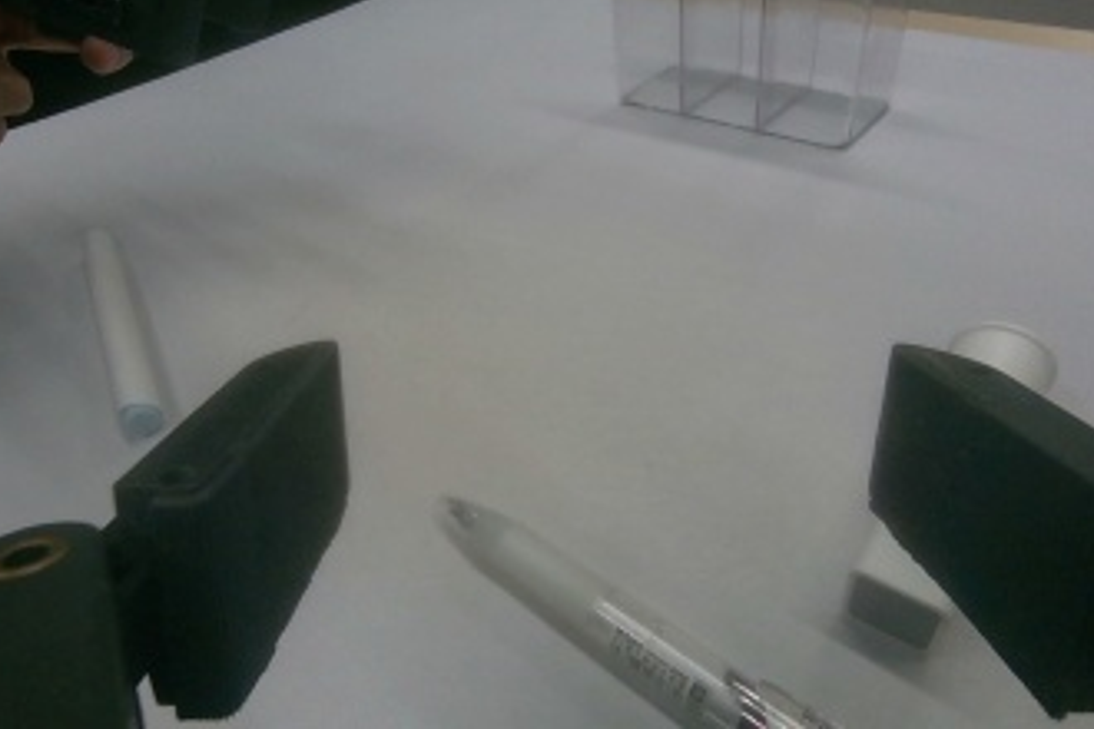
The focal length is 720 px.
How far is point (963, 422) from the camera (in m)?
0.080
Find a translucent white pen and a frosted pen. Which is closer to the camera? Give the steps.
Translucent white pen: at (677, 674), depth ≈ 15.9 cm
Frosted pen: at (111, 289), depth ≈ 29.5 cm
Comparison: 15.9 < 29.5
Closer to the camera: translucent white pen
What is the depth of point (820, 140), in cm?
32.7
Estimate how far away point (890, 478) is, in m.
0.093
